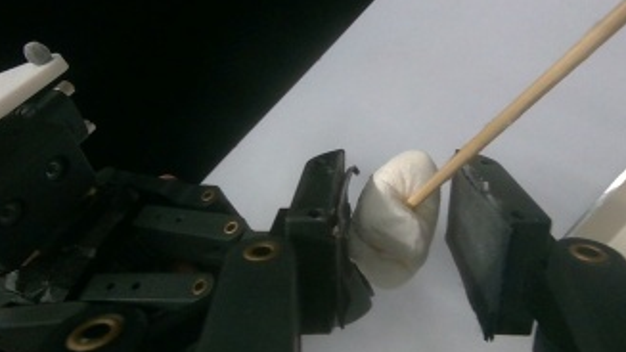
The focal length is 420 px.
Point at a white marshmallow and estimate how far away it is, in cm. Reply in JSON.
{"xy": [387, 232], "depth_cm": 8.5}
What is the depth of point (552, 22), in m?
0.275
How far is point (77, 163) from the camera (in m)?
0.135
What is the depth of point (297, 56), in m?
0.528
